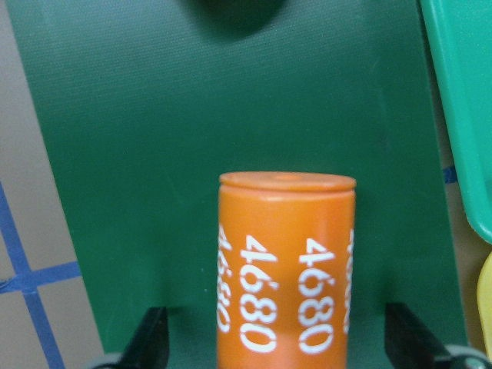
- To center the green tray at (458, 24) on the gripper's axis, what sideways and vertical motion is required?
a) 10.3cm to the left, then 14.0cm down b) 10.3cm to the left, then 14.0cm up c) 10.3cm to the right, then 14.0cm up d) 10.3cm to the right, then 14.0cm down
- c)
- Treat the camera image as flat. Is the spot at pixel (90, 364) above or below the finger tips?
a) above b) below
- b)
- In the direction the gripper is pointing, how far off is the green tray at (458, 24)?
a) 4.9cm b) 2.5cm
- a)
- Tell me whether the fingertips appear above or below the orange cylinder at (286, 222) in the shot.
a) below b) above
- a)
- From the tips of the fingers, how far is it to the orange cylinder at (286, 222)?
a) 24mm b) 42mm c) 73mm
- c)
